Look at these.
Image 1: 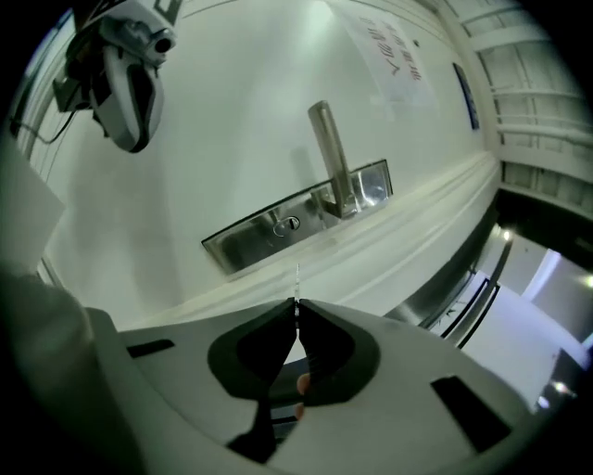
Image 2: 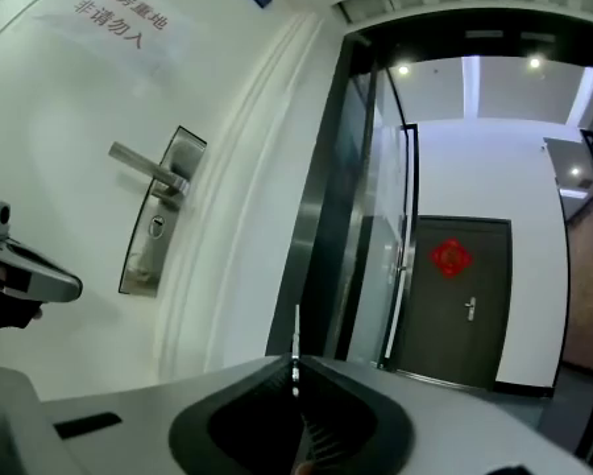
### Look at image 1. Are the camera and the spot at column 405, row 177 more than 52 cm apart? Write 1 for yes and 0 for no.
0

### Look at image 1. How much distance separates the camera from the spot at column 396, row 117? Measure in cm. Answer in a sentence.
The spot at column 396, row 117 lies at roughly 18.0 cm from the camera.

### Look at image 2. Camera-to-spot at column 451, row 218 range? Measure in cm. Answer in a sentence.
The distance from the camera to the spot at column 451, row 218 is 245.8 cm.

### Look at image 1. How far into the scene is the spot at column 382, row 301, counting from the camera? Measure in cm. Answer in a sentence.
The camera sees the spot at column 382, row 301 at a depth of 28.3 cm.

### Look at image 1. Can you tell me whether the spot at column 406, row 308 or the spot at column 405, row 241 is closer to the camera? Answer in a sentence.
Of the spot at column 406, row 308 and the spot at column 405, row 241, the one in front from the camera's view is the spot at column 405, row 241.

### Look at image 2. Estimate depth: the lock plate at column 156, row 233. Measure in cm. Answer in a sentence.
The lock plate at column 156, row 233 lies at roughly 31.4 cm from the camera.

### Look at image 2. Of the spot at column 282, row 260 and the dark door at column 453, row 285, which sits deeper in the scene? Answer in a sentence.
Ranking the spot at column 282, row 260 and the dark door at column 453, row 285 by depth, the farther comes out as the dark door at column 453, row 285.

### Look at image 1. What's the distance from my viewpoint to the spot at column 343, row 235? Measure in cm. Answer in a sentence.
From the lens, the spot at column 343, row 235 is about 21.0 cm away.

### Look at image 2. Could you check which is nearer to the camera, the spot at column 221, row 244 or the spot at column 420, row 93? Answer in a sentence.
Looking at the spot at column 221, row 244 and the spot at column 420, row 93, what sits nearer the lens is the spot at column 221, row 244.

